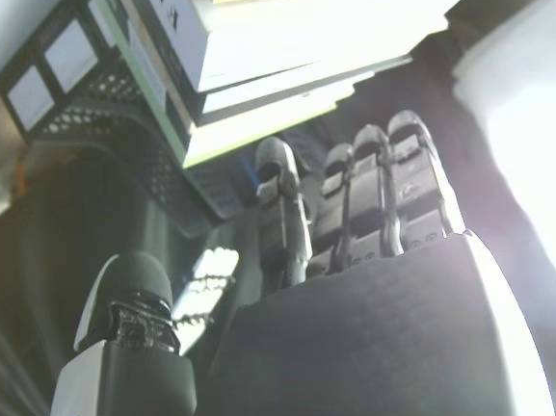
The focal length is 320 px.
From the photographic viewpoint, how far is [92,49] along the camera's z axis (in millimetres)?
427

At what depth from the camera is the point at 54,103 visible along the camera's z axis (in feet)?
1.532

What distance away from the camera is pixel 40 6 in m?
0.400

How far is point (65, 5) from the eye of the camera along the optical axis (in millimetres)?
410

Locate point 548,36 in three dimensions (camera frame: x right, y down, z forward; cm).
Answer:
(47.9, -30.7, 53.0)

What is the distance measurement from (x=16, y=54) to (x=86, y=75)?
9.1 cm

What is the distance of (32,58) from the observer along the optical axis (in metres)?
0.442

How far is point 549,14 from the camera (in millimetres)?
521

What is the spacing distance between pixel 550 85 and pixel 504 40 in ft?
0.417

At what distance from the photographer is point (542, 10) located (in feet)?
1.734

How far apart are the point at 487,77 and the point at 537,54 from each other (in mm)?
98

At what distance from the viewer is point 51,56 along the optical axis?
0.440 m

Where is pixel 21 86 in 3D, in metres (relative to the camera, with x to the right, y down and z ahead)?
(-0.345, -0.164, 0.458)

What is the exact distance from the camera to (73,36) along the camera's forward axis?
0.425 meters

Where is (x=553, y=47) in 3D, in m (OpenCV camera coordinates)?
(0.488, -0.286, 0.530)

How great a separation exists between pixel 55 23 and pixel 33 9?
0.026m
